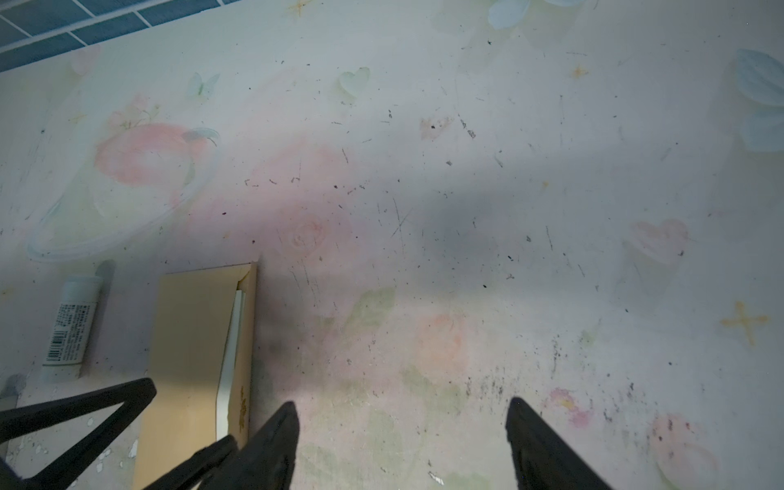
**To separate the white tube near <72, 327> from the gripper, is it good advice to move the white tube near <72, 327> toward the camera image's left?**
Yes.

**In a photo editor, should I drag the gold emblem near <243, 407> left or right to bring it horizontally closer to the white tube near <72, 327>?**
Left.

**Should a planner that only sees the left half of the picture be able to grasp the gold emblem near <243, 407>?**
Yes.

